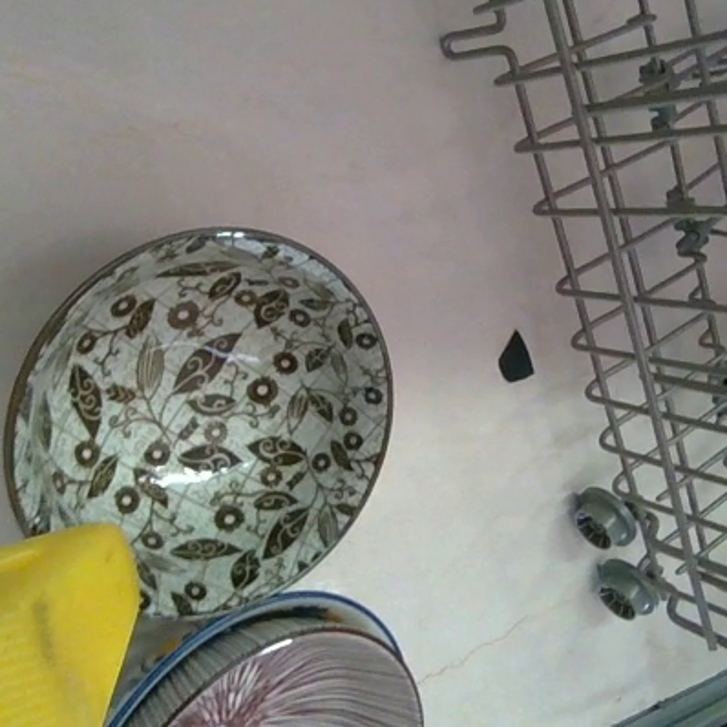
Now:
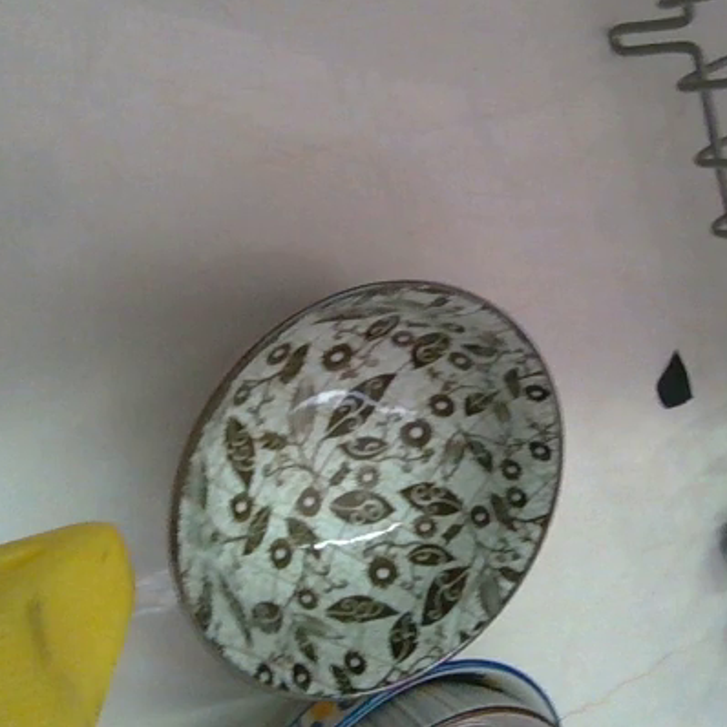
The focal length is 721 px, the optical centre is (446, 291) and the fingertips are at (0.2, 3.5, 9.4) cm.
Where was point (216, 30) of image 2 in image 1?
[63, 13]
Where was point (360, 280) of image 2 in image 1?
[194, 226]
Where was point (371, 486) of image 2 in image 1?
[220, 441]
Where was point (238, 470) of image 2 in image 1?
[84, 418]
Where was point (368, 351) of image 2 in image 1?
[213, 310]
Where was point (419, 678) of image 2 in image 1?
[259, 606]
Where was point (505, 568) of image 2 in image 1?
[342, 505]
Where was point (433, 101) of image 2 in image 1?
[277, 88]
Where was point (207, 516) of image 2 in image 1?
[50, 455]
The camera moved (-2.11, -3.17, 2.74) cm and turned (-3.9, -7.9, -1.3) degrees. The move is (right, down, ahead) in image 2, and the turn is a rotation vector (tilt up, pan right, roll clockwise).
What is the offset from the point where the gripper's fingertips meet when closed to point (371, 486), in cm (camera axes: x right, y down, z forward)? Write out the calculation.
Same point in image 1: (220, 441)
Lens distortion: small
With the camera's turn undone = (220, 441) rotated by (3.9, 7.9, 1.3) degrees = (325, 383)
Shift in y = 383 - 486 = -103 px
Pixels from centre = 383 - 291 = 92 px
Depth = (focal length * move down - pixels from centre * move ahead) / shift = (721 * (-3.17) - 92 * 2.74) / (-103) = (-2285.57 - 252.08) / (-103) = -2537.65 / (-103) = 24.6 cm
Right of the camera = (x - centre x) * depth / focal length = (371 - 446) * 24.6 / 721 = -2.6 cm
Down from the camera = (y - centre y) * depth / focal length = (486 - 291) * 24.6 / 721 = 6.7 cm
Offset = (right, down, depth) - fingertips = (-2.6, 6.7, 24.6) - (0.2, 3.5, 9.4) = (-2.8, 3.2, 15.2) cm
Would closing now pinch that exact spot? no
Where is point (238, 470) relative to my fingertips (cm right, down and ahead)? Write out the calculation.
Same point in image 1: (84, 418)
Lens distortion: small
With the camera's turn undone = (84, 418) rotated by (3.9, 7.9, 1.3) degrees = (202, 356)
Shift in y = 356 - 470 = -114 px
Pixels from centre = 356 - 291 = 65 px
Depth = (focal length * move down - pixels from centre * move ahead) / shift = (721 * (-3.17) - 65 * 2.74) / (-114) = (-2285.57 - 178.1) / (-114) = -2463.67 / (-114) = 21.6 cm
Right of the camera = (x - centre x) * depth / focal length = (238 - 446) * 21.6 / 721 = -6.2 cm
Down from the camera = (y - centre y) * depth / focal length = (470 - 291) * 21.6 / 721 = 5.4 cm
Offset = (right, down, depth) - fingertips = (-6.2, 5.4, 21.6) - (0.2, 3.5, 9.4) = (-6.4, 1.9, 12.2) cm
Would closing now pinch that exact spot? no
